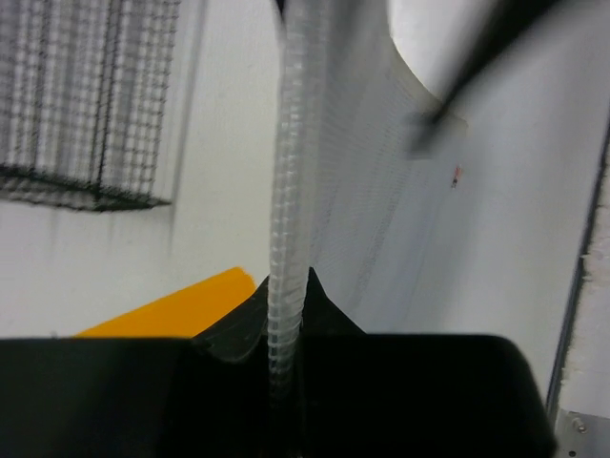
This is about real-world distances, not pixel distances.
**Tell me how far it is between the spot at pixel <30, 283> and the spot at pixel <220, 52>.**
Around 0.363 m

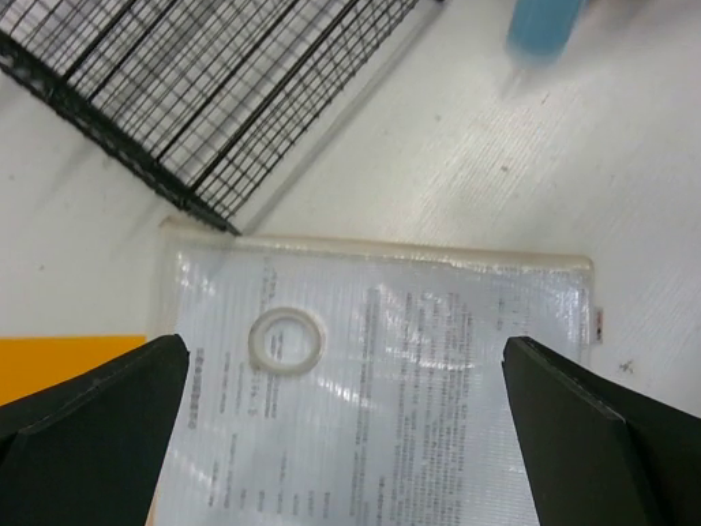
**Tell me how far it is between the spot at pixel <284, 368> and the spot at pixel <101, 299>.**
Around 0.157 m

